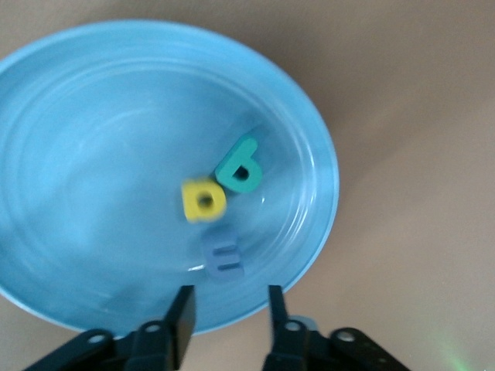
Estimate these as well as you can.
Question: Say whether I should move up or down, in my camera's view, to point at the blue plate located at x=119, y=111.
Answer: up

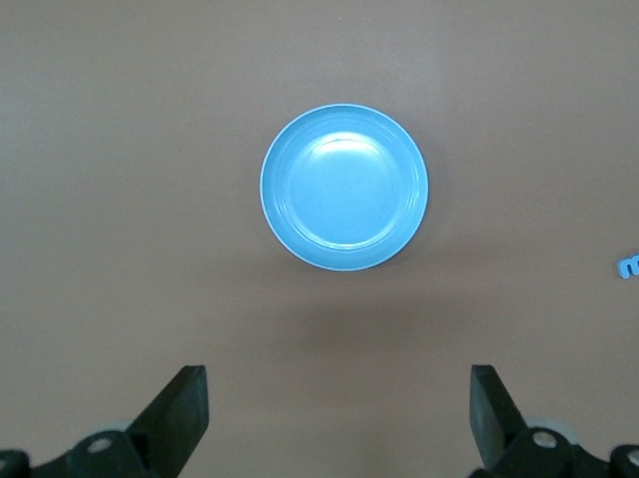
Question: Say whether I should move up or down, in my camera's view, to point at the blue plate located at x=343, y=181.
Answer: up

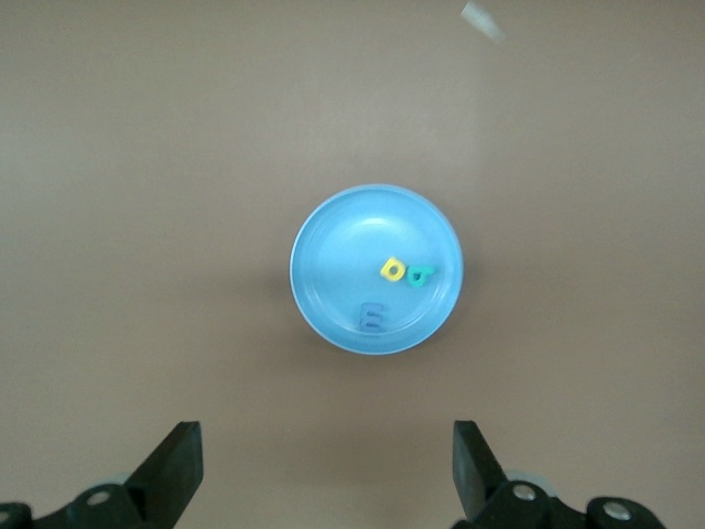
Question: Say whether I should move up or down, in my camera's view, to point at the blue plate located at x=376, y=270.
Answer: up

